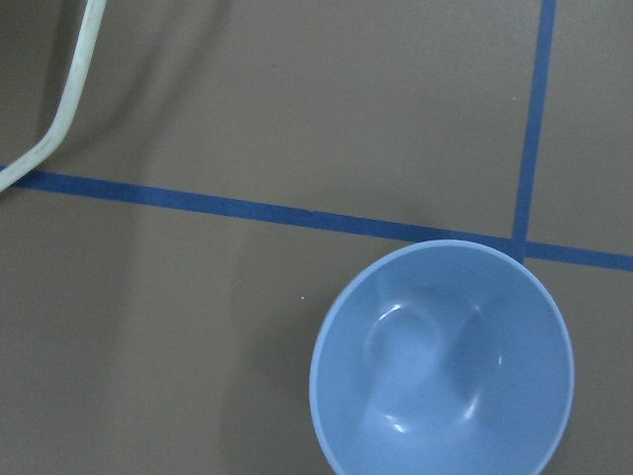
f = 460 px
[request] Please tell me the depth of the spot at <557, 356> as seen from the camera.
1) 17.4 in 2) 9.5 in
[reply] 2
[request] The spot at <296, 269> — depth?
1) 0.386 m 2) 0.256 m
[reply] 2
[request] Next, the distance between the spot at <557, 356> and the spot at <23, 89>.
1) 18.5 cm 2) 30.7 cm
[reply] 2
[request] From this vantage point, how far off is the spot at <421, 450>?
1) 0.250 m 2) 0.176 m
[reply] 1
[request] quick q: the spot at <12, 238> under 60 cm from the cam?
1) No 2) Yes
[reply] 2
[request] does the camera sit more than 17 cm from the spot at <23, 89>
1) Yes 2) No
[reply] 1
